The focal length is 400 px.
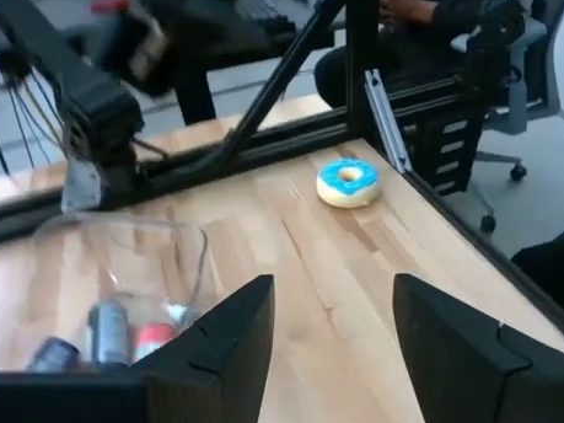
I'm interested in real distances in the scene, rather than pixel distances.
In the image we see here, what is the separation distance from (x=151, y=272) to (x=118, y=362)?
0.441 ft

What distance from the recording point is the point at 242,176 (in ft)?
1.920

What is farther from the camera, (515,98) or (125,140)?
(515,98)

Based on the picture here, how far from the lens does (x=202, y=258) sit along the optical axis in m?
0.470

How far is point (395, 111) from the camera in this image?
64.1 cm

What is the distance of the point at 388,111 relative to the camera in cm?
55.9

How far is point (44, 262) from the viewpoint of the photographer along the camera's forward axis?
49.5 centimetres

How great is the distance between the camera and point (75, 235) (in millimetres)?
526

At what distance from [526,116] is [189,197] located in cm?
124.8

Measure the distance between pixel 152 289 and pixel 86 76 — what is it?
254mm

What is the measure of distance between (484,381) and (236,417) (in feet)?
0.135

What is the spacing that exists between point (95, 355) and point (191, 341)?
1.071 ft

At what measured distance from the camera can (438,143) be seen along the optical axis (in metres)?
0.671

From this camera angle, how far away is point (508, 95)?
1268mm

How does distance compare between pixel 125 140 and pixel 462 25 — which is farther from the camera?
pixel 462 25

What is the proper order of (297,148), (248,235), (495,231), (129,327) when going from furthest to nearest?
(495,231)
(297,148)
(248,235)
(129,327)

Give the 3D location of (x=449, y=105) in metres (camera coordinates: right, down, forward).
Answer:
(0.275, -0.175, 0.643)

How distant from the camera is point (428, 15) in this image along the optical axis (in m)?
1.220

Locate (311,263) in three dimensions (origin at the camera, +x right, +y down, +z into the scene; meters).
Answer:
(0.033, 0.059, 0.445)

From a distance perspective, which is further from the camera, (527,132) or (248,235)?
(527,132)

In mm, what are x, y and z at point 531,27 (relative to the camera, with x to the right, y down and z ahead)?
(687, -506, 1063)

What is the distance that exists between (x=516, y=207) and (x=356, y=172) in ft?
4.592

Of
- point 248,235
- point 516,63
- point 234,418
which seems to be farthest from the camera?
point 516,63
